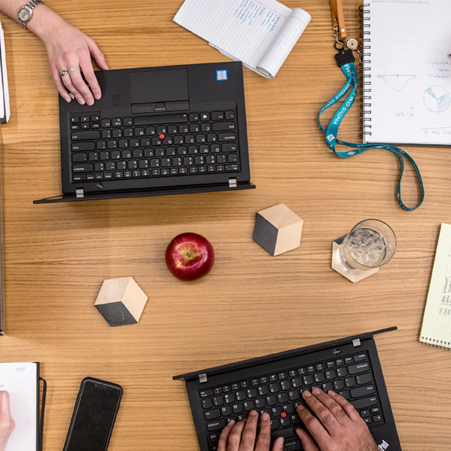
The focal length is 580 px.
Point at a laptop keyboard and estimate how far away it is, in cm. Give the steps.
Position in the image: (290, 396)
Edges: (203, 412), (373, 382)
Size in pixels = sqrt((373 - 203)**2 + (412 - 382)**2) = 173 px
True size ~ 28.5 cm
Distance from the camera = focal length * true size / size in pixels = 580 * 28.5 / 173 = 95.5 cm
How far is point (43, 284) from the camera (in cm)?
98.5
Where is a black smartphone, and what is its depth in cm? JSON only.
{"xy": [91, 425], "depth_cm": 94.7}
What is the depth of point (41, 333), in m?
0.97
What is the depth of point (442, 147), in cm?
100.9
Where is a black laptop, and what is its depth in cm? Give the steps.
Position in the image: (284, 396)
Edges: (192, 415), (386, 387)
Size in pixels = sqrt((386 - 192)**2 + (415 - 387)**2) = 196 px
True size ~ 32.3 cm
Distance from the camera = focal length * true size / size in pixels = 580 * 32.3 / 196 = 95.6 cm
